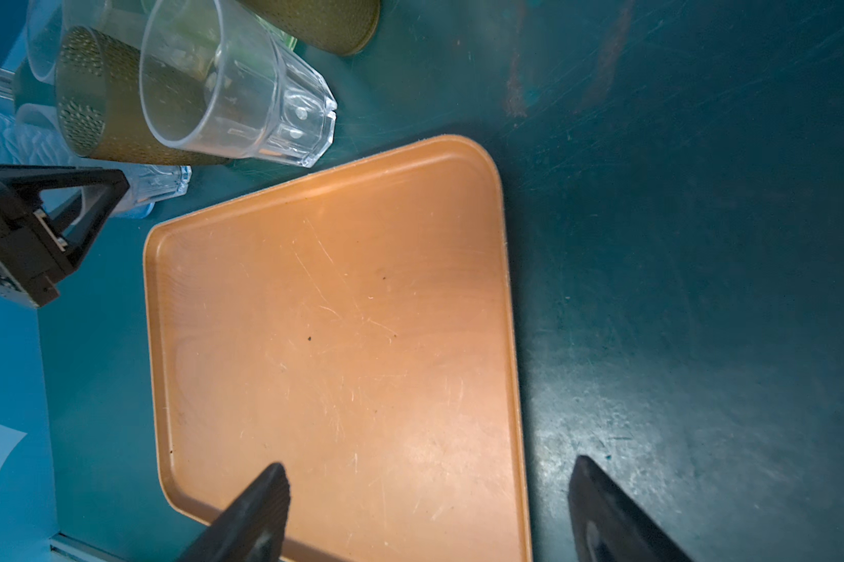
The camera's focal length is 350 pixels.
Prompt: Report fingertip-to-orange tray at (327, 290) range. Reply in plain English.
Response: Around 17.8 centimeters, I'd say.

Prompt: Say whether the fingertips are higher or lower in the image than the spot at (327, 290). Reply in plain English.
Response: In the image, the fingertips appear lower than the spot at (327, 290).

